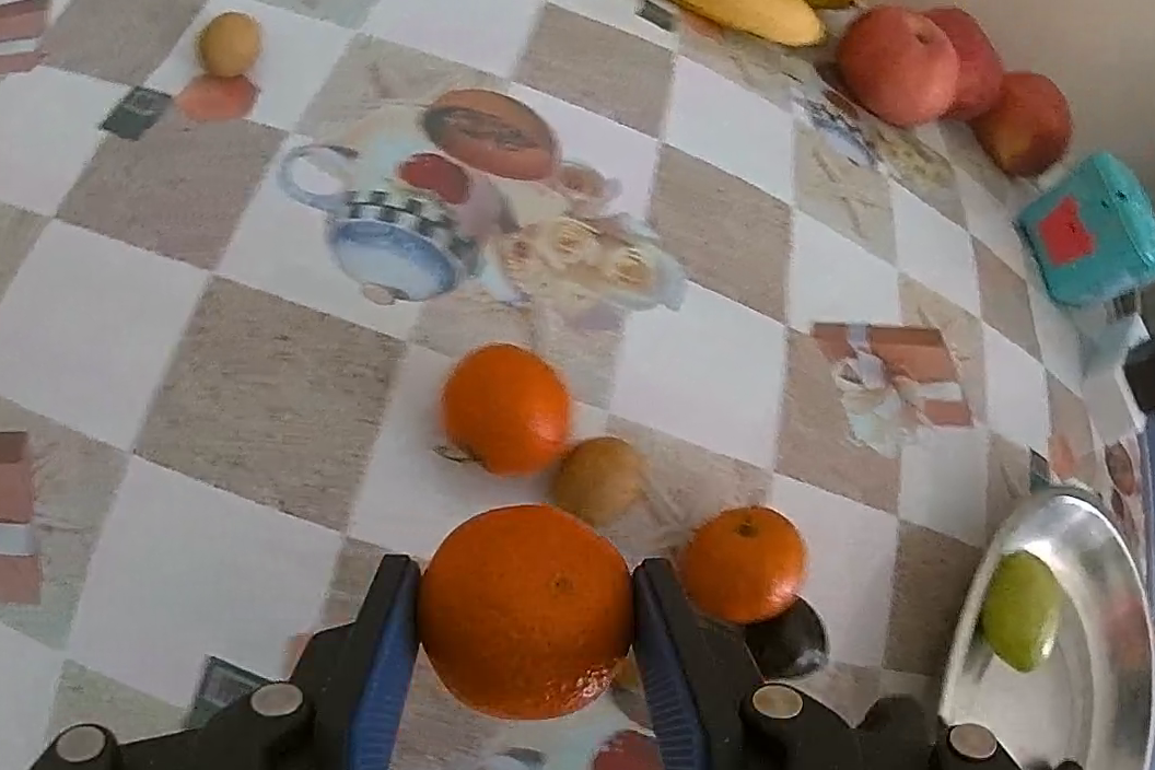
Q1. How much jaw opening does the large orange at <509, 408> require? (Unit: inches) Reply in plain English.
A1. The width of the large orange at <509, 408> is 1.4 in.

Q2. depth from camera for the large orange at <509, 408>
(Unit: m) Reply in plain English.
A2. The distance from the camera to the large orange at <509, 408> is 0.170 m.

